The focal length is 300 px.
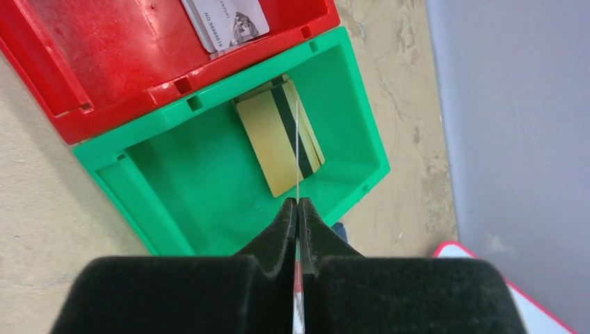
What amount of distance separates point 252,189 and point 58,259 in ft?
0.454

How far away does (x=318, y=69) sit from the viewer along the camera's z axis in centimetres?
23.6

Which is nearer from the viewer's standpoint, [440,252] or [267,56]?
[267,56]

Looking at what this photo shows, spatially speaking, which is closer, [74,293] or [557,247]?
[74,293]

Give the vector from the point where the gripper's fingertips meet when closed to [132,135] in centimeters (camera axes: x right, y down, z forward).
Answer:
(-8.3, -3.4, 0.1)

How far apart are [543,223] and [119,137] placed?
52.7 cm

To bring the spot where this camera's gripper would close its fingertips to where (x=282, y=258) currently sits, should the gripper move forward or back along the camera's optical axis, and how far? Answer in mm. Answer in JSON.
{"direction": "back", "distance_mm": 74}

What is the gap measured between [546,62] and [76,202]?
496 millimetres

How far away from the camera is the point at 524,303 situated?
383mm

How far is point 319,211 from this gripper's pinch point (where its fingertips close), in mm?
76

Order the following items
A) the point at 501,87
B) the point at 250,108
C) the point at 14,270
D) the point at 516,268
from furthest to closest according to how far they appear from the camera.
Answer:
the point at 516,268, the point at 501,87, the point at 250,108, the point at 14,270

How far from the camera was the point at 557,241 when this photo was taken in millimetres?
423

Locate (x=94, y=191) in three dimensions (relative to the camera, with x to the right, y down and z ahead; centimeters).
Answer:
(-13.4, 1.2, 19.4)

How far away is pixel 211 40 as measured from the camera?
0.224 metres

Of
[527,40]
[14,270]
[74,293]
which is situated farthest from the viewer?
[527,40]

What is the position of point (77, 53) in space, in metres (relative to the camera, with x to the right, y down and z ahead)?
(-0.136, -0.072, 0.181)

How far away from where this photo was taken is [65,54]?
7.00 inches

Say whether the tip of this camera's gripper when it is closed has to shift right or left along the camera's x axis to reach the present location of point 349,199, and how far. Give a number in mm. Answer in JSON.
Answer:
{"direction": "right", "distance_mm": 38}

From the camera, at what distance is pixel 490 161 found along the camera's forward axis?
0.454 m

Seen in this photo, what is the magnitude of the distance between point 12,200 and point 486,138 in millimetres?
524

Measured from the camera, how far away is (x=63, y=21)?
177 mm

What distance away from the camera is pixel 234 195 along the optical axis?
251 mm

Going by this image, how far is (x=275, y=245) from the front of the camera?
0.086 m

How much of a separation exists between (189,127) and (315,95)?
104 millimetres

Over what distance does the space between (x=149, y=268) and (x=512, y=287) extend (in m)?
0.492

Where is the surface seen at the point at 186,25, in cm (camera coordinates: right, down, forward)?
(-8.4, -10.7, 22.0)

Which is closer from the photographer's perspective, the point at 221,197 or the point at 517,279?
the point at 221,197
